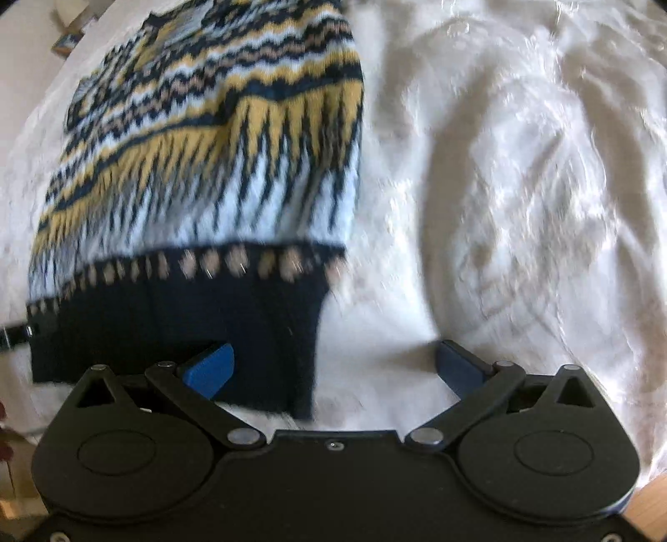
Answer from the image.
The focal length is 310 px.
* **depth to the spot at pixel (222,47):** 19.6 cm
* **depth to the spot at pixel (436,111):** 13.9 cm
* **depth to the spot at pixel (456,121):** 13.5 cm
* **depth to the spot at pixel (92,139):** 22.1 cm
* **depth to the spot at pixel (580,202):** 11.4 cm
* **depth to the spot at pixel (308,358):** 13.8 cm
